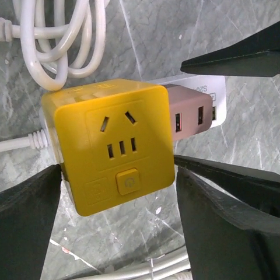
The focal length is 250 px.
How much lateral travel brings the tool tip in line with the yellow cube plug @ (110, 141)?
3 mm left or so.

